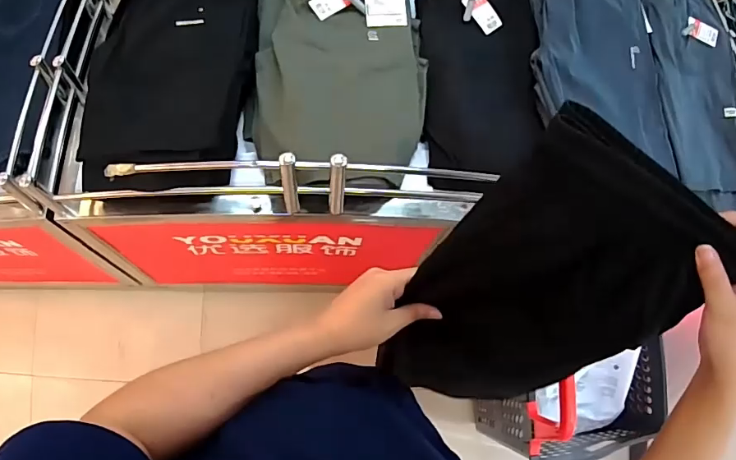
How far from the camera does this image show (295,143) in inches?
30.77

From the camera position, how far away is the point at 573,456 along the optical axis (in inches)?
37.54

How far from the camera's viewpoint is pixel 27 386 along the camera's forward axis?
4.180 ft

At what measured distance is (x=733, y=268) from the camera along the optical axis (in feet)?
0.969

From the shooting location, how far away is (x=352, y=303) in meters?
0.486

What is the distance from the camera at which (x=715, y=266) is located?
0.299 meters

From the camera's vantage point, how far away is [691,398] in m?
0.343

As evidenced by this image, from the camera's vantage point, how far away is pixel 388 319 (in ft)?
1.638

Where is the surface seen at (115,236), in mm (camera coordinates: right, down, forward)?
(-521, -2, 958)

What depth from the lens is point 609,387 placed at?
3.525ft
